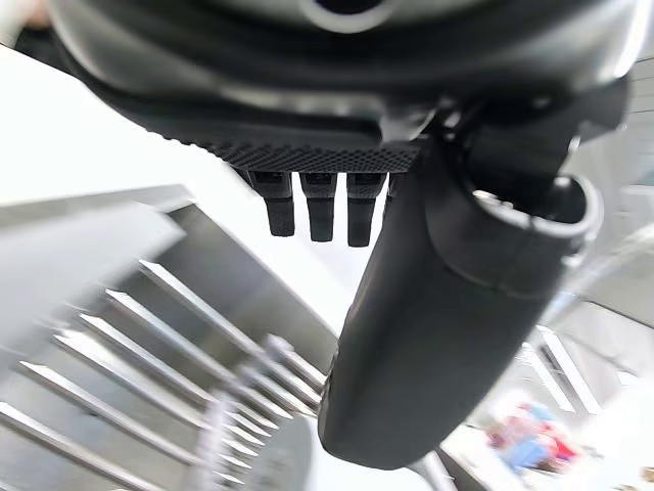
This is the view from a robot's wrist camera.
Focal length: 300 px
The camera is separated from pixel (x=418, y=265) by 0.049 metres.
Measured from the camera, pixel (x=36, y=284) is 0.101 metres away.
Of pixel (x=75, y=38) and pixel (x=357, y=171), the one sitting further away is pixel (x=357, y=171).
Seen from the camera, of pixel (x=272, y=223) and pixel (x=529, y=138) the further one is pixel (x=272, y=223).
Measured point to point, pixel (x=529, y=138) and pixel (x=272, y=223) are 0.122 metres apart.
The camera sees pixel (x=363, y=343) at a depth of 0.062 metres.
